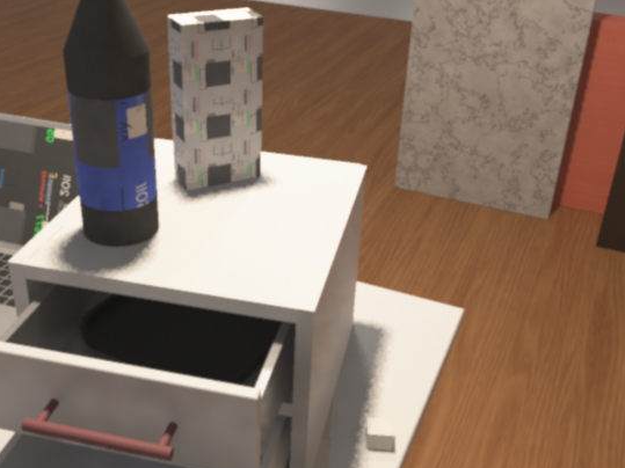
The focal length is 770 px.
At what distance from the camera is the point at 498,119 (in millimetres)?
2665

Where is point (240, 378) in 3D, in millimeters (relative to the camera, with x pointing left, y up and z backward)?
(69, -138, -734)

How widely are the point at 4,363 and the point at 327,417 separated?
38.8 centimetres

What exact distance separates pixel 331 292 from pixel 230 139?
216mm

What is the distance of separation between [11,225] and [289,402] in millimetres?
629

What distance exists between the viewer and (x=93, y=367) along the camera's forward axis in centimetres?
61.5

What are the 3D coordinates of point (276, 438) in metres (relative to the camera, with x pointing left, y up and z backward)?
(0.034, -0.194, -0.731)

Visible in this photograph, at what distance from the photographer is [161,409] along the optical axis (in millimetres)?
620

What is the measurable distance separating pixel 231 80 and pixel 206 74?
1.16 inches

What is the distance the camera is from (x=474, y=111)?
2.683 meters

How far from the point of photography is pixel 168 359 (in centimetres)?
76.0

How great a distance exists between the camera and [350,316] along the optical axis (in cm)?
100.5

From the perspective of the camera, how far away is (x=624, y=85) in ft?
8.495

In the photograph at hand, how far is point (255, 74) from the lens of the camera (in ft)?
2.721
